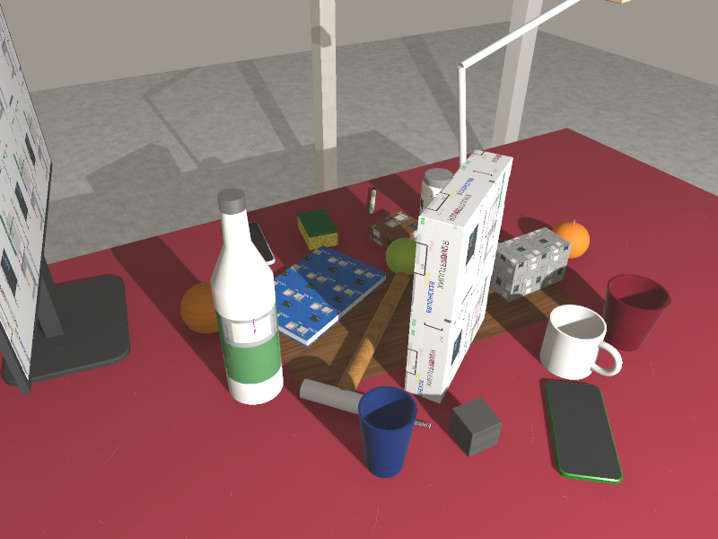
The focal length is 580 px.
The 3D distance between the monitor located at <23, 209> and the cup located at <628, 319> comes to 839 mm.
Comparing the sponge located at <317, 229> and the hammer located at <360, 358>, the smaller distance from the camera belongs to the hammer.
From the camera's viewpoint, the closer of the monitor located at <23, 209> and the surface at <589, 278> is the monitor located at <23, 209>.
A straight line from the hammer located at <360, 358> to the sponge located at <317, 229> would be 338 mm long.
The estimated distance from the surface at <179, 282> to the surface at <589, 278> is 719 mm.
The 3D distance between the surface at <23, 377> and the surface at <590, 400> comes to 689 mm.
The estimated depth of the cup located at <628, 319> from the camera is 838 mm.
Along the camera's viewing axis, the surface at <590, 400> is 790 mm out.
